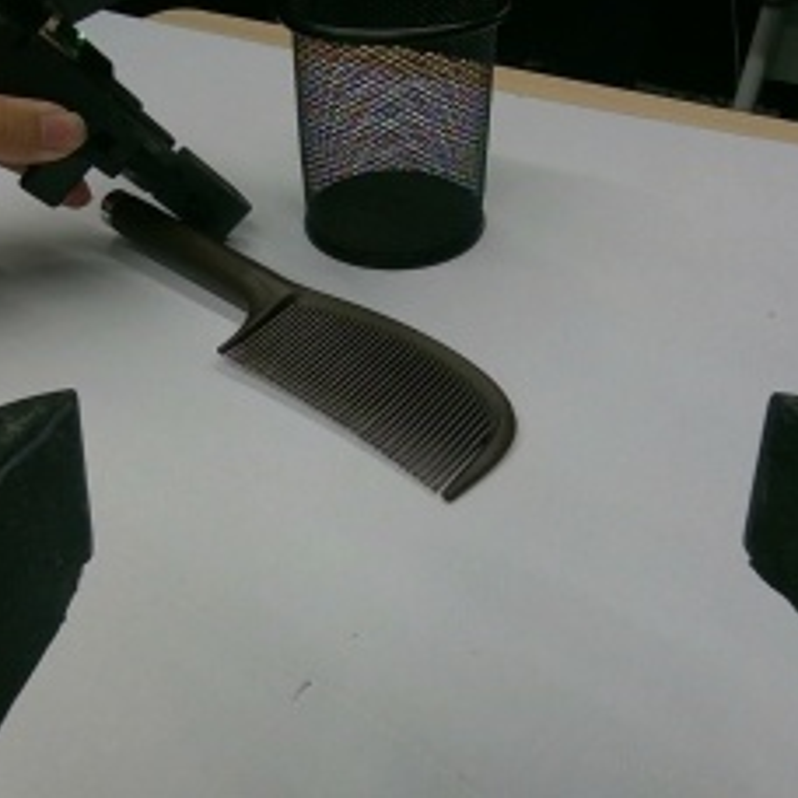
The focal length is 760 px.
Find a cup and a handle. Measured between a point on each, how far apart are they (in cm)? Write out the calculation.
Cup: at (404, 180), depth ~ 30.0 cm
Handle: at (183, 246), depth ~ 31.5 cm
Gap in the image plane ~ 9.3 cm
Depth gap = 31.5 - 30.0 = 1.5 cm
Distance = sqrt(gap in the image plane**2 + depth gap**2) = sqrt(9.3**2 + 1.5**2) = 9.4 cm
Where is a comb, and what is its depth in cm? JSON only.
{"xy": [358, 365], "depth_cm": 27.0}
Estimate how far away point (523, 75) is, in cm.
55.4
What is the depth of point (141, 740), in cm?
17.8
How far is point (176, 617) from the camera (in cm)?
20.3
